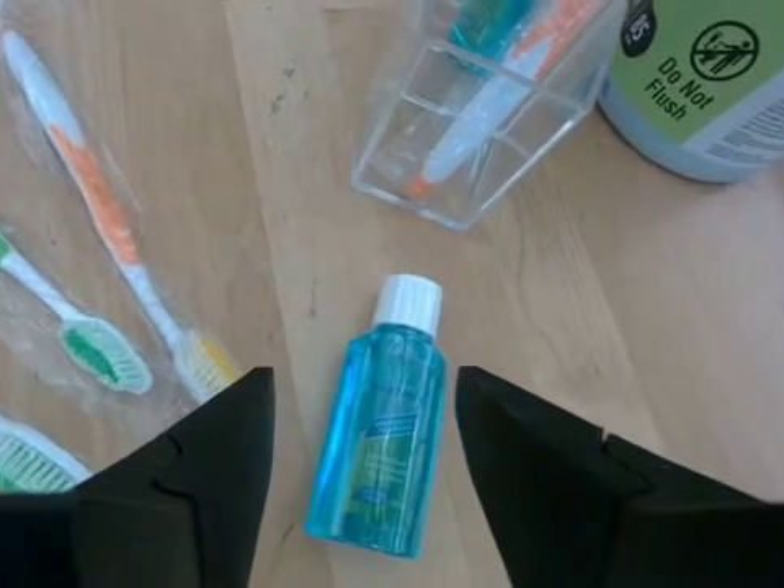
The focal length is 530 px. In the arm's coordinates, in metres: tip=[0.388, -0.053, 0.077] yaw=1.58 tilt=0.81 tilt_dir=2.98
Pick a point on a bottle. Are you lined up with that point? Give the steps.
Bottle: at (368, 508)
Where the gripper would land if lowered straight down: (306, 445)
Offset right in the picture ≈ 0.015 m
Offset up in the picture ≈ -0.020 m
Picture right, in the arm's axes = (cos(yaw), sin(yaw)) = (cos(1.58), sin(1.58)) = (-0.009, 1.000)
Picture up, in the arm's axes = (-sin(yaw), cos(yaw)) = (-1.000, -0.009)
Move = offset right × picture right + offset up × picture up = 0.015 × (-0.009, 1.000) + (-0.020) × (-1.000, -0.009) = (0.020, 0.015) m
Goal = tip + move = (0.388, -0.053) + (0.020, 0.015) = (0.408, -0.038) m
Distance to move = √(0.020² + 0.015²) = 0.025 m
Lined up (within 0.02 m)? 0.025 ≥ 0.02, so no
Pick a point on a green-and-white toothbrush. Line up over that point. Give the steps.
Green-and-white toothbrush: at (23, 464)
Where the gripper would land if lowered straight down: (306, 445)
Offset right in the picture ≈ -0.083 m
Offset up in the picture ≈ -0.009 m
Picture right, in the arm's axes = (cos(yaw), sin(yaw)) = (cos(1.58), sin(1.58)) = (-0.009, 1.000)
Picture up, in the arm's axes = (-sin(yaw), cos(yaw)) = (-1.000, -0.009)
Move = offset right × picture right + offset up × picture up = -0.083 × (-0.009, 1.000) + (-0.009) × (-1.000, -0.009) = (0.010, -0.083) m
Goal = tip + move = (0.388, -0.053) + (0.010, -0.083) = (0.398, -0.136) m
Distance to move = √(0.010² + (-0.083)²) = 0.084 m
Lined up to begin with (within 0.02 m)? 0.084 ≥ 0.02, so no
